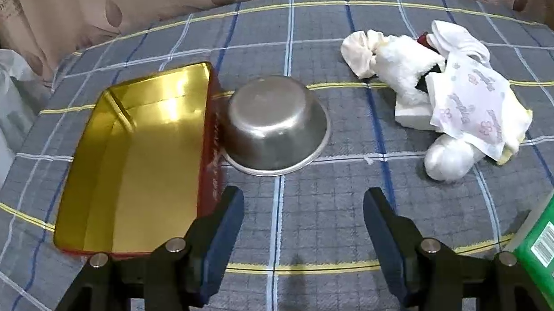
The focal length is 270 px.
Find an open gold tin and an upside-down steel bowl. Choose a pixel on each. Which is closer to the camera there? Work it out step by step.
Open gold tin: pixel (137, 163), depth ~ 28.6 cm
Upside-down steel bowl: pixel (276, 129), depth ~ 25.9 cm
Depths: 25.9 < 28.6
Closer to the camera: upside-down steel bowl
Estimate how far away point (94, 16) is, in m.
0.501
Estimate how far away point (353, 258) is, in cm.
20.3
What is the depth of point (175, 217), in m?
0.240
